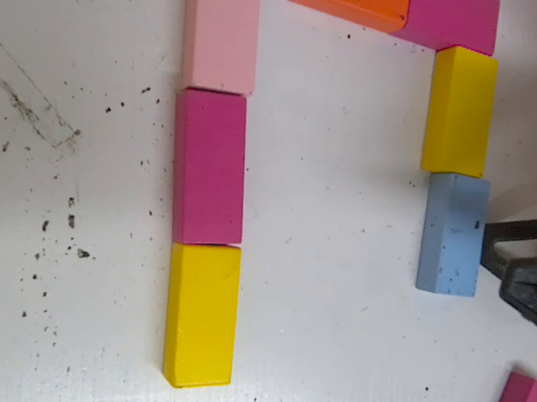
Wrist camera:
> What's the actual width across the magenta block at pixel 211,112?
about 30 mm
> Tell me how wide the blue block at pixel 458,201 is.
about 33 mm
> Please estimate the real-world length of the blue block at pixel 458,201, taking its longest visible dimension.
about 59 mm
